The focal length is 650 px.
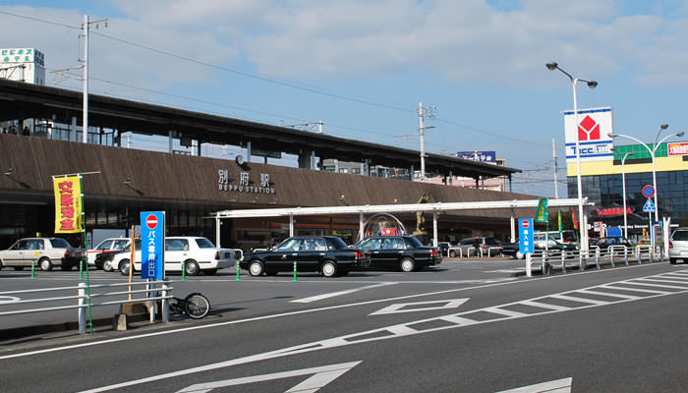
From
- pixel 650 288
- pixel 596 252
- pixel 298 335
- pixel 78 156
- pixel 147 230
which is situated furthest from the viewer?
pixel 78 156

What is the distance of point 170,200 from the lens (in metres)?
42.3

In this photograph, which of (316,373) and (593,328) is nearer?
(316,373)

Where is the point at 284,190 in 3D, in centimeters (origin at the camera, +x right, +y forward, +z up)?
(-459, 5012, 49)

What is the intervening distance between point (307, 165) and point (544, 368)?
50468 mm

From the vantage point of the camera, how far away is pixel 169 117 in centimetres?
4494

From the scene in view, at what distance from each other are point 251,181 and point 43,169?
1581 cm

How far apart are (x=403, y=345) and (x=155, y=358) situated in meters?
3.52

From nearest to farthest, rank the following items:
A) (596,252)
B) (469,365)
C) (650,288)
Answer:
1. (469,365)
2. (650,288)
3. (596,252)

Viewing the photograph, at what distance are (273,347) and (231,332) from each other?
190cm

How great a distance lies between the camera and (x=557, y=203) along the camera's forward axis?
40.8m

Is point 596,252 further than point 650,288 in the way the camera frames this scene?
Yes

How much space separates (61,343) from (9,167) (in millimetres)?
27016

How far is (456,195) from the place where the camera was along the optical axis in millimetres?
68875

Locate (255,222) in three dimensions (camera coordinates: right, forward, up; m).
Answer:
(-6.89, 50.38, -2.02)

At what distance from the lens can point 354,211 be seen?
1810 inches

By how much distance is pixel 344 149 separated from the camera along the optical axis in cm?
6088

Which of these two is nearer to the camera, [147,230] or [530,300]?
[147,230]

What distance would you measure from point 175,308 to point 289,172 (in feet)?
124

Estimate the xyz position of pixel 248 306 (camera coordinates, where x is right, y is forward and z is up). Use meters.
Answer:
(-2.29, 15.52, -2.62)

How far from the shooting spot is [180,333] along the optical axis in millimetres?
11328

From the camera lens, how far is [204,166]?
1747 inches

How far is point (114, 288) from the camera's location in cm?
2144
